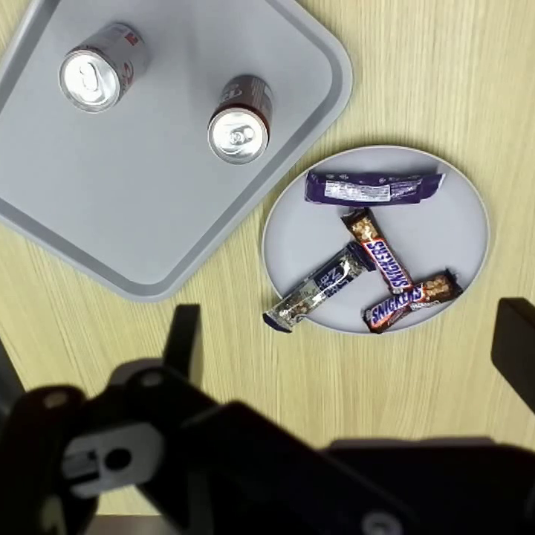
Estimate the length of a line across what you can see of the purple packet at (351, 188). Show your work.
True size ≈ 14.2 cm
Opposite edges: (305, 188), (436, 190)
Apparent size = √((436 − 305)² + (190 − 188)²) = 131 px
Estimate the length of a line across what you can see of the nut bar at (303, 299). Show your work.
True size ≈ 15.3 cm
Opposite edges: (269, 325), (364, 254)
Apparent size = √((364 − 269)² + (325 − 254)²) = 119 px
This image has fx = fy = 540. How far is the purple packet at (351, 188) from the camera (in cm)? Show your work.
Depth = focal length × true size ÷ apparent size = 540 × 14.2 ÷ 131 = 58.5 cm
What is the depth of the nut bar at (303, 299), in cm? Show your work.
Depth = focal length × true size ÷ apparent size = 540 × 15.3 ÷ 119 = 69.4 cm
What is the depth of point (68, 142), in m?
0.62
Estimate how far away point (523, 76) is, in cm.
54.2
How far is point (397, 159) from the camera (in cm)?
59.3
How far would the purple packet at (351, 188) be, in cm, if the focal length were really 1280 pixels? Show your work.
Depth = focal length × true size ÷ apparent size = 1280 × 14.2 ÷ 131 = 138.7 cm
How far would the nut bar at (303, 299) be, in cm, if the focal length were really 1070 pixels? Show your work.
Depth = focal length × true size ÷ apparent size = 1070 × 15.3 ÷ 119 = 137.6 cm
